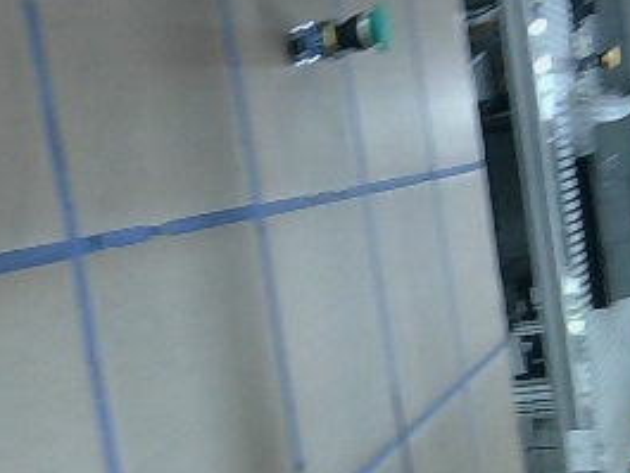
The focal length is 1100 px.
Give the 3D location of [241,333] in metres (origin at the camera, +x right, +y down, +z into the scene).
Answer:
(-0.052, 0.069, 0.780)

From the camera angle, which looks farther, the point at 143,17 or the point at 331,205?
the point at 331,205

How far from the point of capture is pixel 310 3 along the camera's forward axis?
998 millimetres

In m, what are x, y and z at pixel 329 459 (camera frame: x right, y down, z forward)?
(0.012, 0.183, 0.892)

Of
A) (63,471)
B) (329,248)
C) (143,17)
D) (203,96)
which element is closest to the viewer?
(63,471)

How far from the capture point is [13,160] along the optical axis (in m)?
0.571

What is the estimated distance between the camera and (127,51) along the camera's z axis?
693 millimetres

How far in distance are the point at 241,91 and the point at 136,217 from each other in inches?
7.84

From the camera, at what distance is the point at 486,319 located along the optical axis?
141.6cm

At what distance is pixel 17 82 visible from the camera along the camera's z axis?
584mm

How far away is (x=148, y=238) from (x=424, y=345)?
0.538 metres

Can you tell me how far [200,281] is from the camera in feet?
2.412

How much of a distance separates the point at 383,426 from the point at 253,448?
276mm

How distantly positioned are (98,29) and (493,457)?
0.875 metres

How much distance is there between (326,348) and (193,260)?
8.87 inches

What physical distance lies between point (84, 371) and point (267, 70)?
366 millimetres

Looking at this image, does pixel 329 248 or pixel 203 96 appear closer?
pixel 203 96

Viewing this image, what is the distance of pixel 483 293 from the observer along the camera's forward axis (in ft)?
4.661

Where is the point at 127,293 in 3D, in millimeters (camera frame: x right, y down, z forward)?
(-111, 34, 649)

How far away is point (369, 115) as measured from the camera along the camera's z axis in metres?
1.108

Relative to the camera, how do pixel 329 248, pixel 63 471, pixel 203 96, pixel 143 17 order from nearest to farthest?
1. pixel 63 471
2. pixel 143 17
3. pixel 203 96
4. pixel 329 248

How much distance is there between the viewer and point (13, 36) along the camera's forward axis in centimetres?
58.8
